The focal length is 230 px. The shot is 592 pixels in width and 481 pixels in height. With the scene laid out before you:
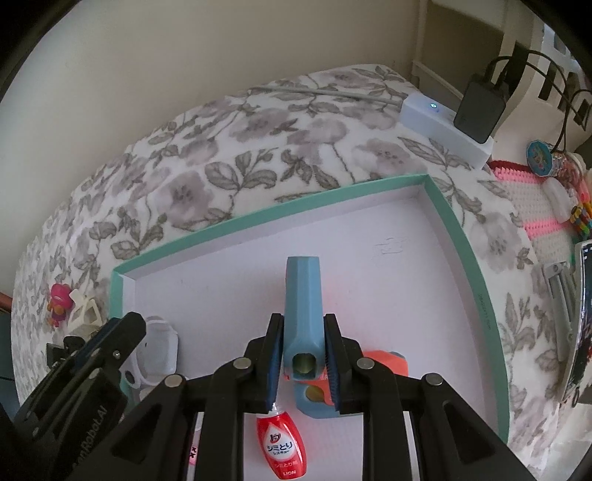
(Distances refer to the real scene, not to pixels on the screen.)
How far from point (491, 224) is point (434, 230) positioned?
75 mm

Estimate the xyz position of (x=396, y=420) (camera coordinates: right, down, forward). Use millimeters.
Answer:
(27, 45, 49)

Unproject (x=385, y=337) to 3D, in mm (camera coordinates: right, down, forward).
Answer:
(58, 53, 143)

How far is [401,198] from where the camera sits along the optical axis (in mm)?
173

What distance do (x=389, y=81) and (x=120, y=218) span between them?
1.420ft

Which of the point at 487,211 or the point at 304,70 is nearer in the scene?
the point at 487,211

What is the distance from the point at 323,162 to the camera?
20.2cm

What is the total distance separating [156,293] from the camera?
0.177 m

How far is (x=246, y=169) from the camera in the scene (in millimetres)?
210

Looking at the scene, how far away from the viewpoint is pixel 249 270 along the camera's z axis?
0.172m

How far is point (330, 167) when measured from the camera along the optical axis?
20.0cm

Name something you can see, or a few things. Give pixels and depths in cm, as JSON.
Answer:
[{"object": "red bottle", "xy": [283, 440], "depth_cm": 10.9}, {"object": "white power strip", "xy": [444, 128], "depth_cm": 17.8}, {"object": "teal-rimmed white tray", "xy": [451, 218], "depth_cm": 13.9}]

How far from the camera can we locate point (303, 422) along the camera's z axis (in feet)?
0.421

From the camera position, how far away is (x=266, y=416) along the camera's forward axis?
0.117m

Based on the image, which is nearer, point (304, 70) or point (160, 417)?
point (160, 417)

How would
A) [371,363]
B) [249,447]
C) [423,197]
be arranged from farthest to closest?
[423,197], [249,447], [371,363]

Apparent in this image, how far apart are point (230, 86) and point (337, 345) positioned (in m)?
0.421
